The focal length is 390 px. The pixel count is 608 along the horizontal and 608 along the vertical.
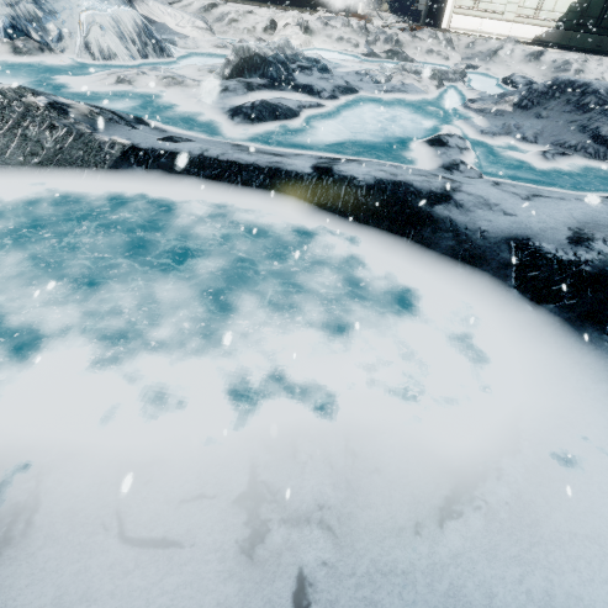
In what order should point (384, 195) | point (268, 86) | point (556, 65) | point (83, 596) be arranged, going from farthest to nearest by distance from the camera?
point (556, 65), point (268, 86), point (384, 195), point (83, 596)

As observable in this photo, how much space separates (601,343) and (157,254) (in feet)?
20.0

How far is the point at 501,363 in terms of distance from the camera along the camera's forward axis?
15.4 feet

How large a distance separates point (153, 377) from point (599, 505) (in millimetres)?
4374

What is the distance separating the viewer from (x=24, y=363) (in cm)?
438

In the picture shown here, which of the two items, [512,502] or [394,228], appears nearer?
[512,502]

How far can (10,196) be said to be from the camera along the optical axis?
662 cm

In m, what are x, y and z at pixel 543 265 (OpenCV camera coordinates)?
(3.55, -0.57, 5.61)

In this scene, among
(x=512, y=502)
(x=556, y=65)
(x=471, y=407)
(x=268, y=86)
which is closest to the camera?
(x=512, y=502)

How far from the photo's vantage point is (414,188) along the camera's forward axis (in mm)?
6928

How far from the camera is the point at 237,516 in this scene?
10.7 ft

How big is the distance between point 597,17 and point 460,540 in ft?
99.1

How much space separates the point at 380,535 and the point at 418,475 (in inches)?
26.3

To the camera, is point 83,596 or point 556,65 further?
point 556,65

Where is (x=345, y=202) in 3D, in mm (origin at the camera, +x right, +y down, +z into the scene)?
(746, -1782, 6743)

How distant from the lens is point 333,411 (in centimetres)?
408

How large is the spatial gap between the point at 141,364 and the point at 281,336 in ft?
5.17

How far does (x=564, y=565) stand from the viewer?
309 cm

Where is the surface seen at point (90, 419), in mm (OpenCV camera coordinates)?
(-1982, 1065, 3916)

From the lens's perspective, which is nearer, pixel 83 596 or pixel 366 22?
pixel 83 596

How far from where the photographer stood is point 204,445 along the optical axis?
12.3ft

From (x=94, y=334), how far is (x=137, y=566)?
8.58 ft

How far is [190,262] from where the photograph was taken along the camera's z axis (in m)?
5.86
